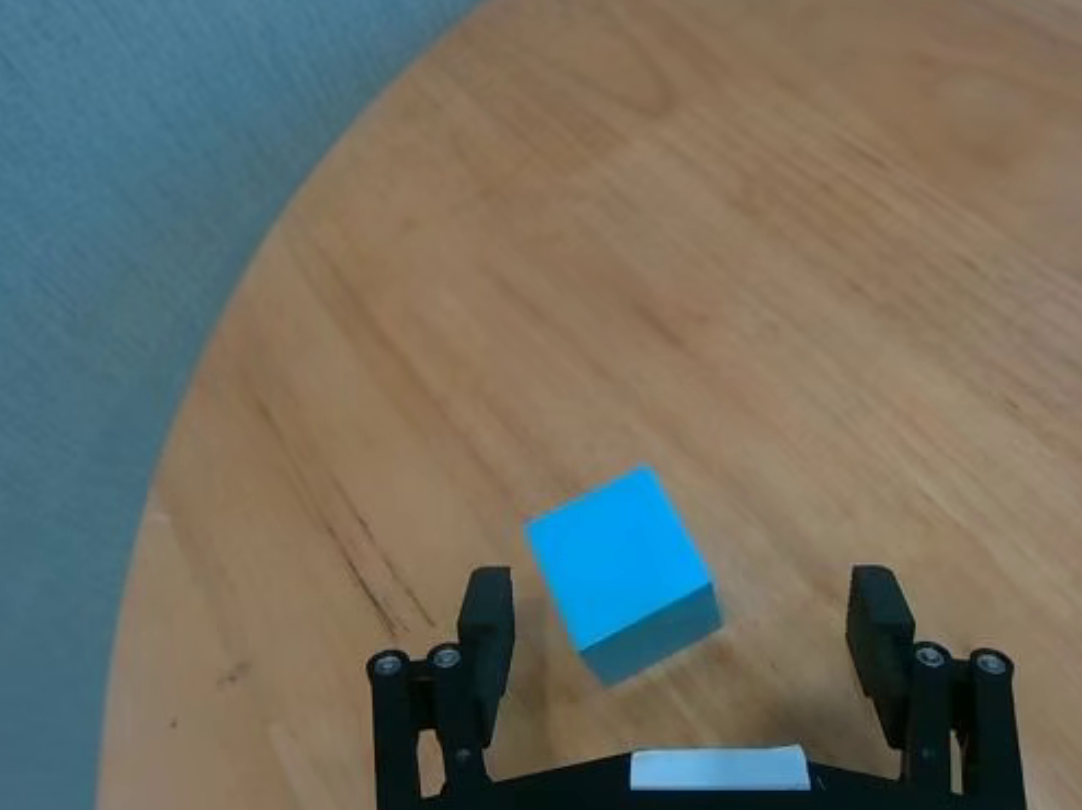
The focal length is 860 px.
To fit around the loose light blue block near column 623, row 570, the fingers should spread 30 mm.
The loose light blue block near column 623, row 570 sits 172 mm from the camera.
